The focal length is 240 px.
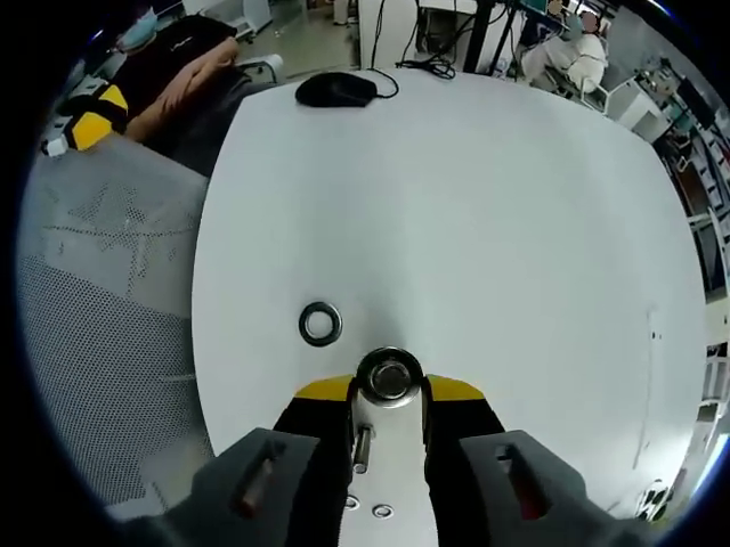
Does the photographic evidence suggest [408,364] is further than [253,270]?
No

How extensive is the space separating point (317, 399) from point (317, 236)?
15.5 cm

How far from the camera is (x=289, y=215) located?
0.710 feet

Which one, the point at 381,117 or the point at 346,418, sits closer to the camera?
the point at 346,418

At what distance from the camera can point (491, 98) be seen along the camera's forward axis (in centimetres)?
27.8

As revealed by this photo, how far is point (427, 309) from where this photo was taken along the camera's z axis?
0.631 feet

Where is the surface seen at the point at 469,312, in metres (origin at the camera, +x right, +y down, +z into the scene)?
(0.075, 0.035, 0.191)

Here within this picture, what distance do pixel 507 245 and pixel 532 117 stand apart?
0.858 feet

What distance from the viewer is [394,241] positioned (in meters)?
0.209

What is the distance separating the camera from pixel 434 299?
0.638ft

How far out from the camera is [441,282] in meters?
0.198

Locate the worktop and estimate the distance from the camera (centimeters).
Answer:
(479,205), 21.9 centimeters

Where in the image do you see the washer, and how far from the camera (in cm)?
(321, 323), 18.9 cm

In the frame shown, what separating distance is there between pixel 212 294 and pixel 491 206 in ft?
0.957

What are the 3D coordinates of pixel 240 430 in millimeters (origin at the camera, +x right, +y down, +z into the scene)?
(-131, 148, 160)

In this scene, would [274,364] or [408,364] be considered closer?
[408,364]

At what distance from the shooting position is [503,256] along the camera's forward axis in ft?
0.671

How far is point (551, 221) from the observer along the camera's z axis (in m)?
0.217

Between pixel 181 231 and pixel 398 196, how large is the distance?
0.257 metres
